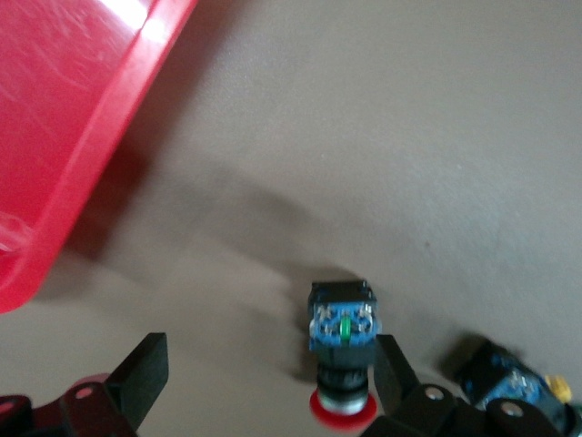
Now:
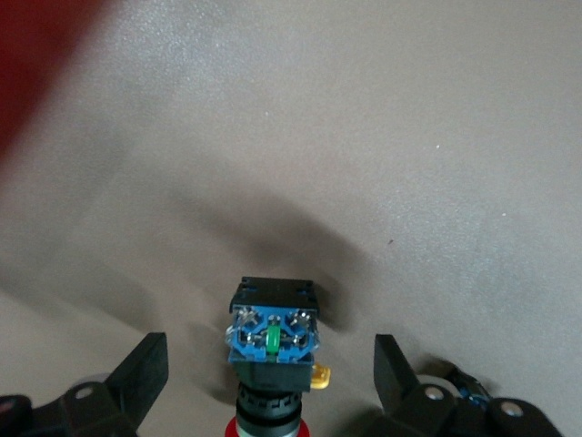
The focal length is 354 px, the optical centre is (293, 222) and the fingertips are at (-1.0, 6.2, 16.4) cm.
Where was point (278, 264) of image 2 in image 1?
[339, 269]
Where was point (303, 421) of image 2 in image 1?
[369, 391]
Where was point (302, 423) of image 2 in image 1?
[369, 392]
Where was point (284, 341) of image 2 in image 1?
[354, 330]
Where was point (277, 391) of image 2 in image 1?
[350, 368]
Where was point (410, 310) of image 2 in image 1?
[447, 297]
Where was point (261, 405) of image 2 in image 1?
[339, 379]
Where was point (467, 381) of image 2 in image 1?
[499, 351]
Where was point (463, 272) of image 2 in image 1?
[488, 263]
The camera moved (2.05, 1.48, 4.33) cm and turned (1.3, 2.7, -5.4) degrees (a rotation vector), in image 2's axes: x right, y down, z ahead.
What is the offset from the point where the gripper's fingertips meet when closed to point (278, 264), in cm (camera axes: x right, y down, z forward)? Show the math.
In image 1: (339, 269)
Lens distortion: small
Corrected for the turn = (339, 269) rotated by (-1.3, -2.7, 5.4) degrees = (317, 280)
Parallax in x = 317 - 278 = 39 px
Pixels from centre = 317 - 293 = 24 px
Depth = (focal length * move right - pixels from centre * move ahead) / parallax = (354 * 2.05 - 24 * 4.33) / 39 = (725.7 - 103.92) / 39 = 621.78 / 39 = 15.9 cm
Right of the camera = (x - centre x) * depth / focal length = (278 - 293) * 15.9 / 354 = -0.7 cm
Down from the camera = (y - centre y) * depth / focal length = (264 - 222) * 15.9 / 354 = 1.9 cm
From the fingertips = (right, down, depth) - fingertips = (-0.7, 1.9, 15.9) - (-1.0, 6.2, 16.4) = (0.3, -4.3, -0.5) cm
If I closed now, would that point be between the fingertips? no
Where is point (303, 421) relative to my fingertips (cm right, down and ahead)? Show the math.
In image 1: (369, 391)
Lens distortion: small
Corrected for the turn = (369, 391) rotated by (-1.3, -2.7, 5.4) degrees = (336, 405)
Parallax in x = 336 - 303 = 33 px
Pixels from centre = 336 - 293 = 43 px
Depth = (focal length * move right - pixels from centre * move ahead) / parallax = (354 * 2.05 - 43 * 4.33) / 33 = (725.7 - 186.19) / 33 = 539.51 / 33 = 16.3 cm
Right of the camera = (x - centre x) * depth / focal length = (303 - 293) * 16.3 / 354 = 0.5 cm
Down from the camera = (y - centre y) * depth / focal length = (421 - 222) * 16.3 / 354 = 9.2 cm
From the fingertips = (right, down, depth) - fingertips = (0.5, 9.2, 16.3) - (-1.0, 6.2, 16.4) = (1.5, 3.0, -0.1) cm
If I closed now, would that point be between the fingertips? no
